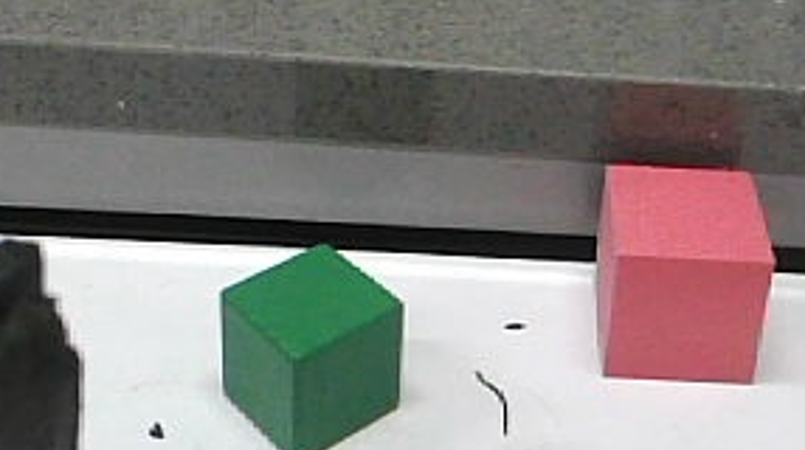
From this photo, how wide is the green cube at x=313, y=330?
7.4 centimeters.
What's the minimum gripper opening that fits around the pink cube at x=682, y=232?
6.3 centimeters.
